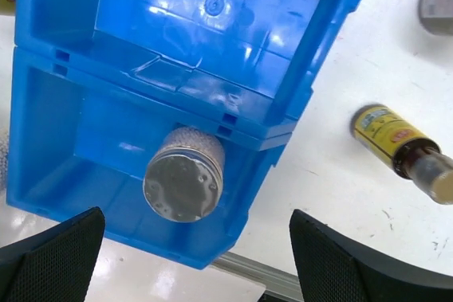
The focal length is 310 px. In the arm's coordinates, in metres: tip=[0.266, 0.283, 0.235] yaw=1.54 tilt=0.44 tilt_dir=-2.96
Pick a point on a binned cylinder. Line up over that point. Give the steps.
Binned cylinder: at (183, 179)
Going straight down, the gripper lands at: (216, 138)
Gap right in the image ≈ -0.019 m
Gap up in the image ≈ -0.018 m
Image right, in the arm's axes = (cos(yaw), sin(yaw)) = (cos(1.54), sin(1.54)) = (0.031, 1.000)
Image up, in the arm's axes = (-sin(yaw), cos(yaw)) = (-1.000, 0.031)
Move = gap right × image right + gap up × image up = -0.019 × (0.031, 1.000) + (-0.018) × (-1.000, 0.031) = (0.017, -0.020) m
New position = tip + move = (0.266, 0.283) + (0.017, -0.020) = (0.283, 0.263) m
Length of the move = √(0.017² + (-0.020)²) = 0.026 m
Lined up to begin with (within 0.02 m)? 0.026 ≥ 0.02, so no
